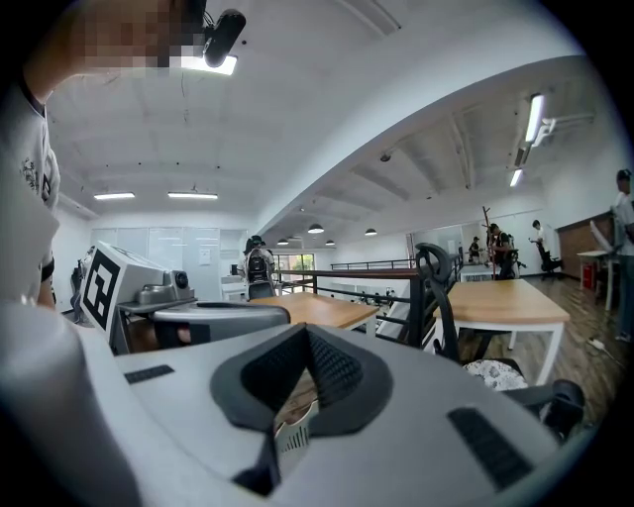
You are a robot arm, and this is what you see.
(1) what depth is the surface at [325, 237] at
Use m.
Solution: 7.134 meters.
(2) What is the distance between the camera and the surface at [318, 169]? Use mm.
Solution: 1723 millimeters.
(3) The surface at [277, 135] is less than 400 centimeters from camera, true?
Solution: Yes.
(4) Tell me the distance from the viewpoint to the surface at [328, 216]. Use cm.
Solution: 550.0 centimeters.
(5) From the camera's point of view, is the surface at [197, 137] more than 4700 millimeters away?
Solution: No.
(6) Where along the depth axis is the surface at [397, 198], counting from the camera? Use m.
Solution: 5.145 meters.
